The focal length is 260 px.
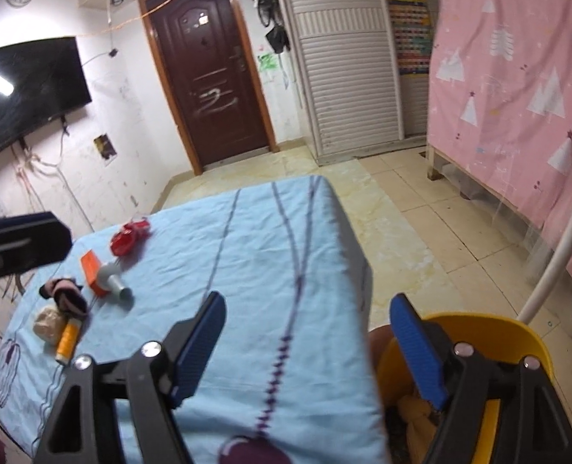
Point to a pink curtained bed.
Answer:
(536, 71)

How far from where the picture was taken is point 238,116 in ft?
7.557

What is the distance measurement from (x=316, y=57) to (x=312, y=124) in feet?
1.683

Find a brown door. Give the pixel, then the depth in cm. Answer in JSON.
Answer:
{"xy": [214, 76], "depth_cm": 205.0}

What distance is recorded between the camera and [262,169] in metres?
2.244

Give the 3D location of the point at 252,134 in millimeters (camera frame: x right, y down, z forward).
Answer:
(-342, -949, 2425)

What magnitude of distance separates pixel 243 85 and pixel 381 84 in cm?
123.7

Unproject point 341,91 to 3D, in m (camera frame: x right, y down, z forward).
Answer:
(0.379, -1.014, 1.657)

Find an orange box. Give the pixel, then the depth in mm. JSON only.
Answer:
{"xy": [90, 272], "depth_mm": 246}

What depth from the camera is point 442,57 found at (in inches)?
39.25

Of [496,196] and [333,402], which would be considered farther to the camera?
[496,196]

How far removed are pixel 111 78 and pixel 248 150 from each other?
1.548 metres

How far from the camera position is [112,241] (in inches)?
10.95

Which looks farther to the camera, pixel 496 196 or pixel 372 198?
pixel 372 198

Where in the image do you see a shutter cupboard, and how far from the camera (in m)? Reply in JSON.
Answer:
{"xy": [345, 58], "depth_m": 1.508}

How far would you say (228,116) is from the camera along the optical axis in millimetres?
2292

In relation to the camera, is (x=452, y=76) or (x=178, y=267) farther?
(x=452, y=76)

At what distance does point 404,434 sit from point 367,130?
198.1 cm

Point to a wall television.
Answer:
(26, 92)

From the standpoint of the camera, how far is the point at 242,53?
1950 mm

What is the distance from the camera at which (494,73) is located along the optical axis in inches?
28.40

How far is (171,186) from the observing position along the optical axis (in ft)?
8.221

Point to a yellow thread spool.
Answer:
(67, 339)
